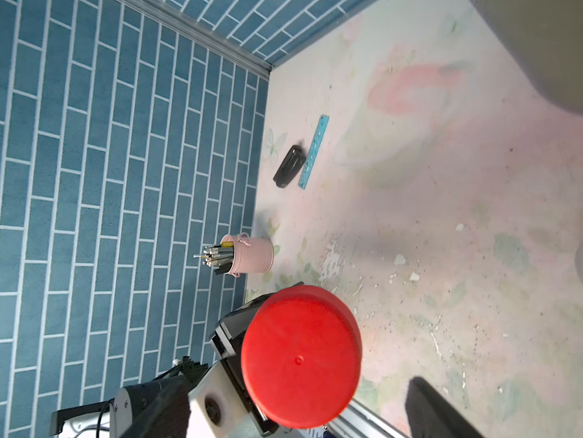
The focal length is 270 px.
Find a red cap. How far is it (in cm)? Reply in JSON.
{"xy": [301, 351], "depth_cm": 14.3}
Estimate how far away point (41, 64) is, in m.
0.546
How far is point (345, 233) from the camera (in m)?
0.542
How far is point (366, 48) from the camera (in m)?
0.543
